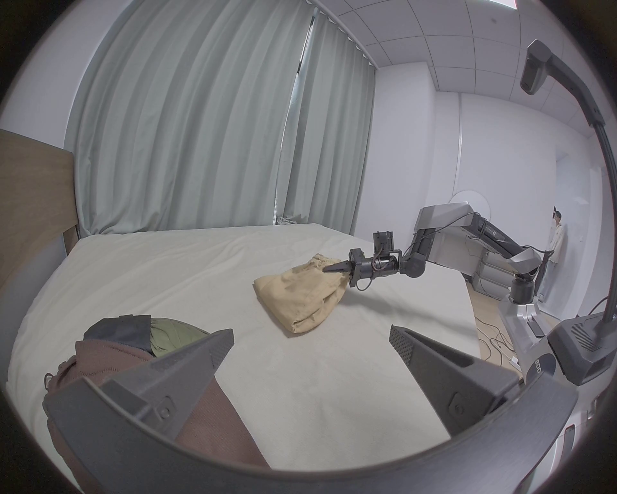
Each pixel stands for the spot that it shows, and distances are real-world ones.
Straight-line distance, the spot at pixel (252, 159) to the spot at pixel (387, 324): 50.8 in.
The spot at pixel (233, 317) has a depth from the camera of 13.7 in.
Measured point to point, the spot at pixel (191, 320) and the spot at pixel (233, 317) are 3.8 in apart.
